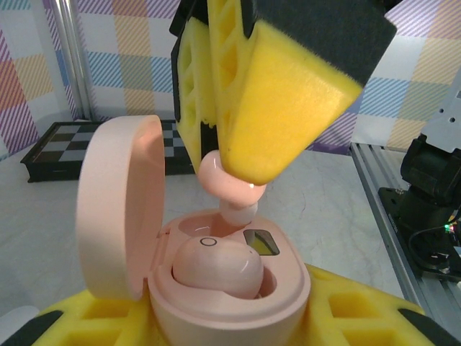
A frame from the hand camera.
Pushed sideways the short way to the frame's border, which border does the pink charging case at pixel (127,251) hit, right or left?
Left
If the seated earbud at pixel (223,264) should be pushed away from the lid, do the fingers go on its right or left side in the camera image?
Left
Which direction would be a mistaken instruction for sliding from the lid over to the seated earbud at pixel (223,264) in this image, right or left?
Left
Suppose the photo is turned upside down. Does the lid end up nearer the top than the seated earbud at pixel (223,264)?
No
